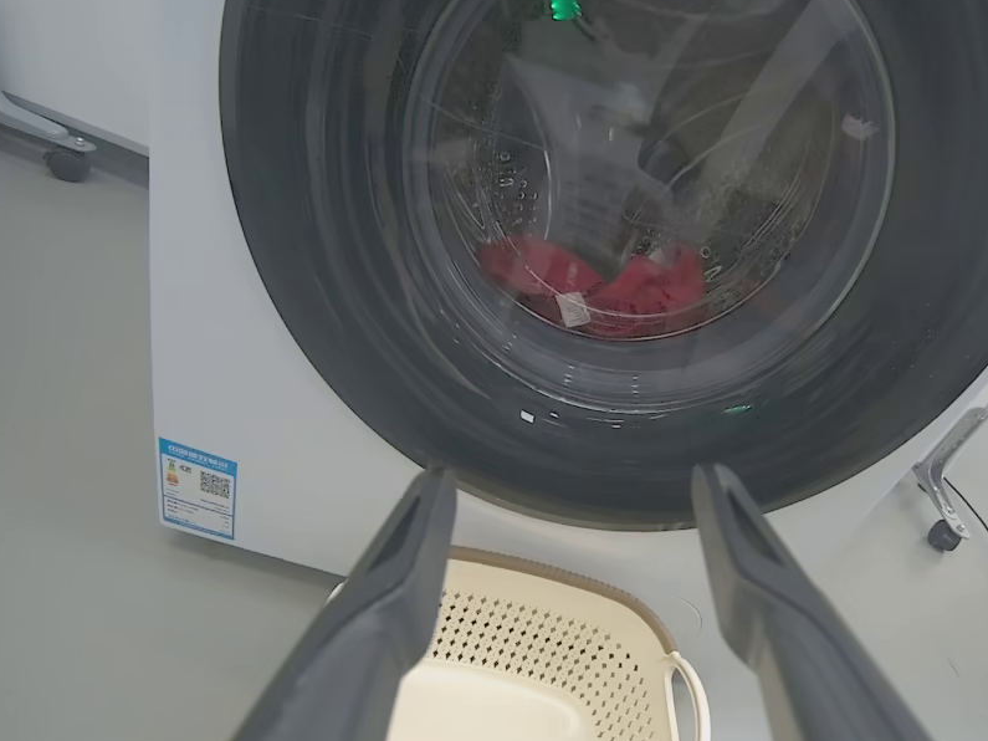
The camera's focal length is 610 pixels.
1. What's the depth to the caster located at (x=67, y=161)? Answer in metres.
about 0.868 m
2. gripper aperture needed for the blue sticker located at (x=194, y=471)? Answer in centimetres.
about 6.2 cm
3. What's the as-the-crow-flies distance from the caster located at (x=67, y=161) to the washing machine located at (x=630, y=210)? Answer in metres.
about 0.915 m
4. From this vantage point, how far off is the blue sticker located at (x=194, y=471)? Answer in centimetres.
about 47.4 cm
